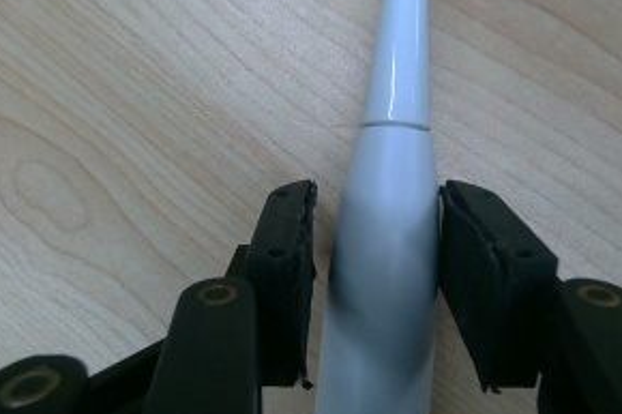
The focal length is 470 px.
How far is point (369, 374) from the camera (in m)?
0.083
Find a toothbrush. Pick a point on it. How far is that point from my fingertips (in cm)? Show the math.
Where the fingertips would meet: at (374, 215), depth: about 11.2 cm
Toothbrush: at (374, 376), depth: about 8.3 cm
Ahead = object depth - fingertip depth = 8.3 - 11.2 = -2.9 cm
Right of the fingertips: about -0.2 cm
Down from the fingertips: about 2.7 cm
Distance = sqrt(ahead^2 + right^2 + down^2) = sqrt((-2.9)^2 + (-0.2)^2 + 2.7^2) = 4.0 cm
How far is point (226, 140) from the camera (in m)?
0.120
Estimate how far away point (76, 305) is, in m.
0.121
